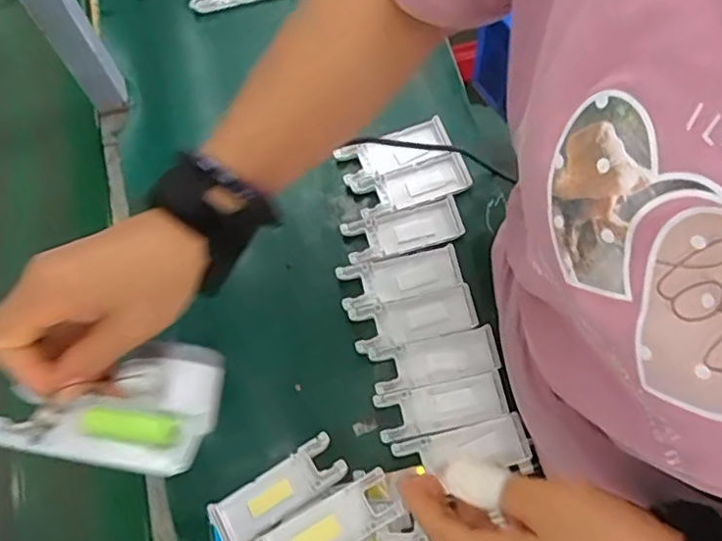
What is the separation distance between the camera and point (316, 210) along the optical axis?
0.565m

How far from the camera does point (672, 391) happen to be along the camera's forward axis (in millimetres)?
213

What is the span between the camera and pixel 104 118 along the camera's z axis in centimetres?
63.0

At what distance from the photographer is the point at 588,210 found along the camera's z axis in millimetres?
227

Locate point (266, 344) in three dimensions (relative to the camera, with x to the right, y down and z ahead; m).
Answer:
(-0.081, 0.065, 0.534)

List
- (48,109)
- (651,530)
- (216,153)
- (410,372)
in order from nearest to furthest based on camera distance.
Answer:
(651,530), (216,153), (410,372), (48,109)

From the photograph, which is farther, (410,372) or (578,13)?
(410,372)

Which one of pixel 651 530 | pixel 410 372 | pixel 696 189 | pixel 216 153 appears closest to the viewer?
pixel 696 189

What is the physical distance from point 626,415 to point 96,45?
0.541m

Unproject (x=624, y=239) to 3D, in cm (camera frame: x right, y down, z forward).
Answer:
(9.6, -1.1, 21.8)

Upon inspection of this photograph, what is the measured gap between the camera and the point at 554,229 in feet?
0.802

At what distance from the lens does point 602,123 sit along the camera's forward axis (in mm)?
220

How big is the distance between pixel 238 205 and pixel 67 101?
40.5 centimetres

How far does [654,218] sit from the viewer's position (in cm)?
20.7

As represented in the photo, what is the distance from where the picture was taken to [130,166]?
0.609 meters

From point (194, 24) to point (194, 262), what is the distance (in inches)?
17.08

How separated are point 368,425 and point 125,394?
0.680ft

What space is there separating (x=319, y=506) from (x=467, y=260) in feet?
0.845

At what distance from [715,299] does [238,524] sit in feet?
1.261

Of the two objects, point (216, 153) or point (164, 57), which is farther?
point (164, 57)

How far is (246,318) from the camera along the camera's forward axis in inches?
21.24

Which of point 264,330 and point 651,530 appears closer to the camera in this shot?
point 651,530

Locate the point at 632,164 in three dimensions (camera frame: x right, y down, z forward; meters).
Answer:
(0.095, -0.037, 0.212)
